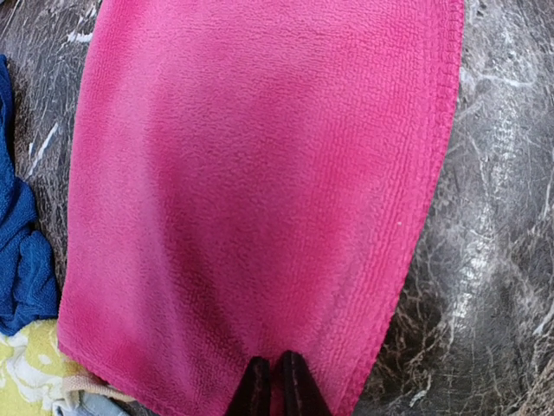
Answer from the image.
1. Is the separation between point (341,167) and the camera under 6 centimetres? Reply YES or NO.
NO
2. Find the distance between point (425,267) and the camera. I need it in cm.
7.9 centimetres
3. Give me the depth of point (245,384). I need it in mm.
72 millimetres
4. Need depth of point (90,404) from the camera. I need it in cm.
13.3 centimetres
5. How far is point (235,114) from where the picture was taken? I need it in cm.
9.2 centimetres
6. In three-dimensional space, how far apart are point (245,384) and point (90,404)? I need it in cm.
14.1 centimetres
